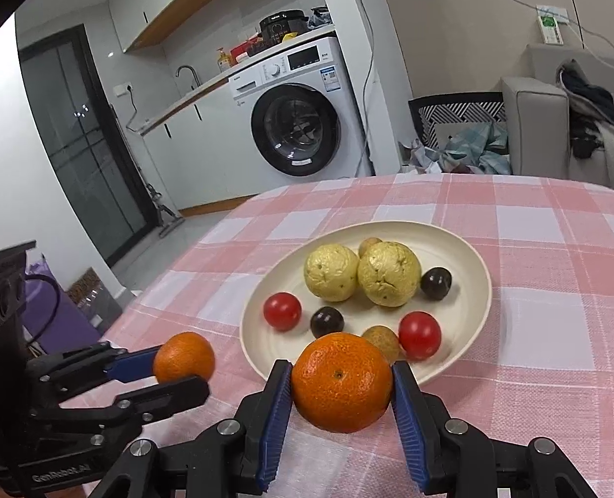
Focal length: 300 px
Comparing point 195,329 with point 95,328, the nearer to the camera is point 195,329.
Between point 325,248 and point 120,168, the object deeper in the scene is point 120,168.
The depth at point 547,130 is 668 millimeters.
For point 550,158 versus point 464,55, the deeper object is point 464,55.
The estimated distance from point 325,248 to point 550,158 is 948 millimeters.
